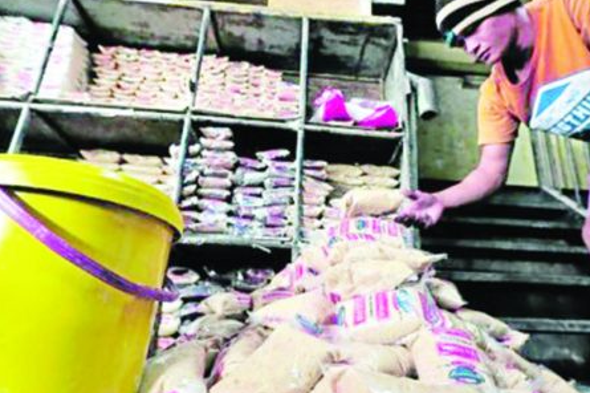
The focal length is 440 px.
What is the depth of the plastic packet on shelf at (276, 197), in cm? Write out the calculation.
Edge pixels: (262, 194), (294, 194)
Actual span: about 18.8 cm
Apparent span = 294 - 262 = 32 px
Depth = focal length * actual span / apparent span = 440 * 18.8 / 32 = 258.5 cm
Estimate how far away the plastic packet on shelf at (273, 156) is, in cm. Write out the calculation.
Edge pixels: (256, 158), (290, 152)
Actual span: about 20.3 cm
Apparent span = sqrt((290 - 256)^2 + (158 - 152)^2) = 35 px
Depth = focal length * actual span / apparent span = 440 * 20.3 / 35 = 255.2 cm
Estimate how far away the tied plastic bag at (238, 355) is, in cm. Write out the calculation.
Edge pixels: (209, 381), (268, 328)
Actual span: about 20.0 cm
Apparent span = sqrt((268 - 209)^2 + (381 - 328)^2) = 79 px
Depth = focal length * actual span / apparent span = 440 * 20.0 / 79 = 111.4 cm
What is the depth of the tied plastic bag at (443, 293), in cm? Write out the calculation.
Edge pixels: (433, 277), (456, 310)
Actual span: about 13.1 cm
Apparent span = sqrt((456 - 433)^2 + (310 - 277)^2) = 40 px
Depth = focal length * actual span / apparent span = 440 * 13.1 / 40 = 144.1 cm
